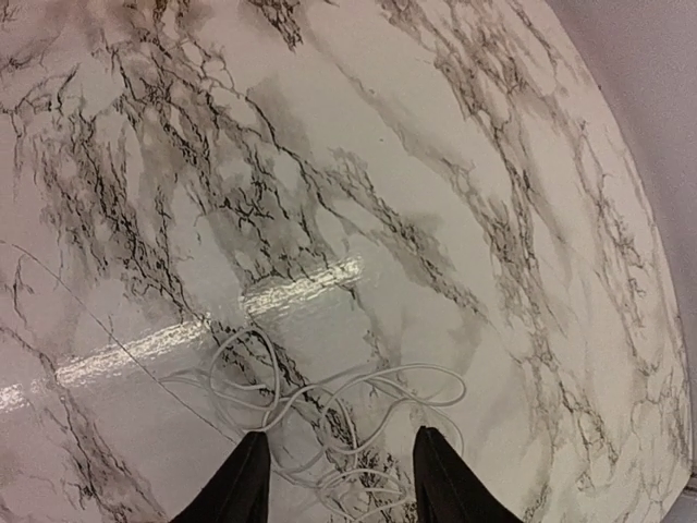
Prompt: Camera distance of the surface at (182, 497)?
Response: 145 millimetres

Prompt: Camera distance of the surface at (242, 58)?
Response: 193 millimetres

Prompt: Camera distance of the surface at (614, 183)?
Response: 278 millimetres

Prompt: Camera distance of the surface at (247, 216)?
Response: 180 millimetres

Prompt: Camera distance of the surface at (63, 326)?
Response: 144 millimetres

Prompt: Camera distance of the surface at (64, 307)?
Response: 146 millimetres

